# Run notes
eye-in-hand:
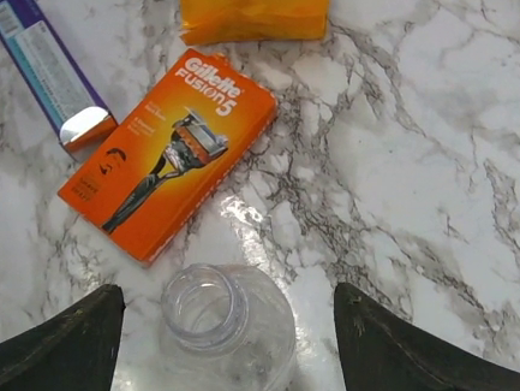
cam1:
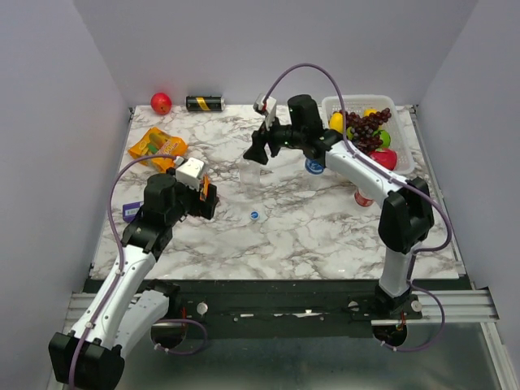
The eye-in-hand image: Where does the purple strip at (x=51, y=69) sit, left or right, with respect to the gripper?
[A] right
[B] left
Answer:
B
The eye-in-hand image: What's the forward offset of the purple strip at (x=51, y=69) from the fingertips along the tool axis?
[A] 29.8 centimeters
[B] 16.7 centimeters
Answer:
A
